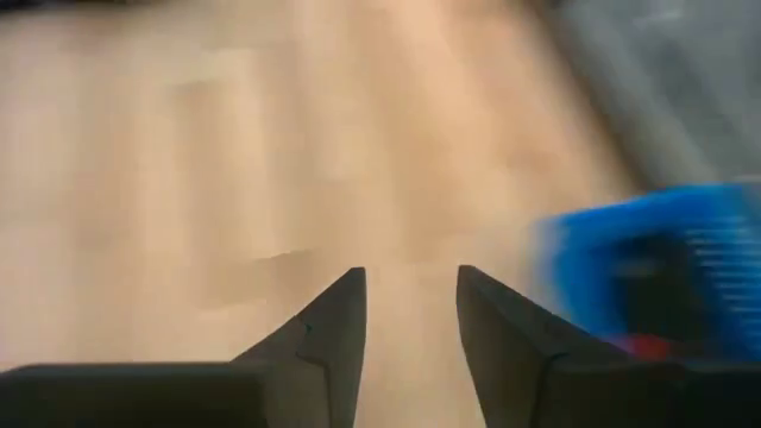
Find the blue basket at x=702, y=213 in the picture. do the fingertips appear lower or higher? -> Lower.
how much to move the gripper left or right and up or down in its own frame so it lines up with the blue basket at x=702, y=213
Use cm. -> 18.6 cm right, then 2.4 cm down.
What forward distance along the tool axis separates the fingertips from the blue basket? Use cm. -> 12.1 cm.
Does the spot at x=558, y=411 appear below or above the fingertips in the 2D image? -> Below.
